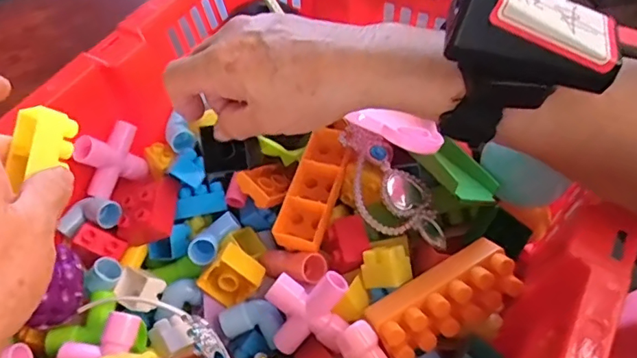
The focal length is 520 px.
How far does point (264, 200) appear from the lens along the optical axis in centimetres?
36.4

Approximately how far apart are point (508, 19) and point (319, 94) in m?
0.096

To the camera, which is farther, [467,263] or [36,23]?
[36,23]

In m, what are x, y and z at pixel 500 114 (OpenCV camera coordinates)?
(0.087, -0.031, 0.248)

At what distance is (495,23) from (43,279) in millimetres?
217

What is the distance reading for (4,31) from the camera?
663mm

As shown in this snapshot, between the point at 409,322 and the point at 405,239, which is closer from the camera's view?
the point at 409,322

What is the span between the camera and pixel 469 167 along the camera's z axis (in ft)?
1.151

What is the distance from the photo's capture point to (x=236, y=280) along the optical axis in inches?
13.50

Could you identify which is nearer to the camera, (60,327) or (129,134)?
(60,327)

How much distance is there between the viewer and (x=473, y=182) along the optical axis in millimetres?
346

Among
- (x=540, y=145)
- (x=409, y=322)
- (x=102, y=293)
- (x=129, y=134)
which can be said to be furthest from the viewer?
(x=129, y=134)

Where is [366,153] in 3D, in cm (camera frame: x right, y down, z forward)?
(3.2, -1.8, 35.5)

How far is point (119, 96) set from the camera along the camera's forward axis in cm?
36.8

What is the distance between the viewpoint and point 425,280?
12.10 inches

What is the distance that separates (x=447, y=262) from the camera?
314 mm

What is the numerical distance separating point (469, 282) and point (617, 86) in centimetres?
12.8

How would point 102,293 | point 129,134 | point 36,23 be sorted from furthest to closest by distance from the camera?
point 36,23 → point 129,134 → point 102,293

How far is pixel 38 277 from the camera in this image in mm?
221

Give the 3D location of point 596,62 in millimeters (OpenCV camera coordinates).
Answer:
(112, -47, 211)

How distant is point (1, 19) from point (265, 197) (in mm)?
531

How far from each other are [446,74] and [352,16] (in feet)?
0.603

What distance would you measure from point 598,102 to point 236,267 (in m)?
0.226
